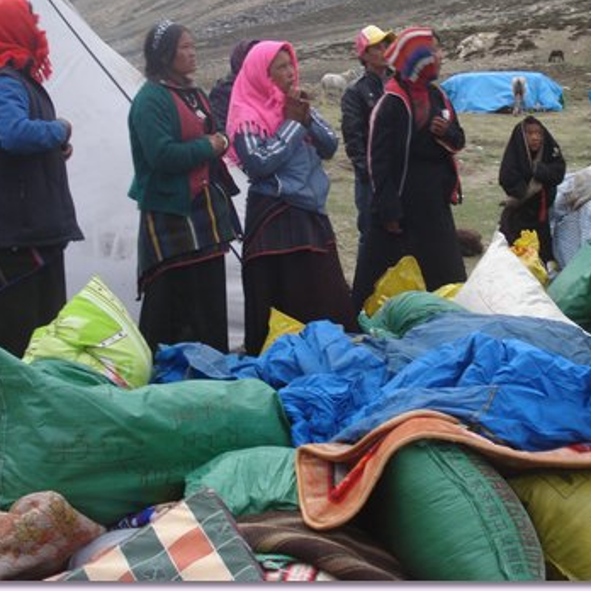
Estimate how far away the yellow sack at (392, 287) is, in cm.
414.5
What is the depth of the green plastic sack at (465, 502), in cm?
210.5
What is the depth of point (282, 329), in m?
3.688
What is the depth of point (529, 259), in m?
4.496
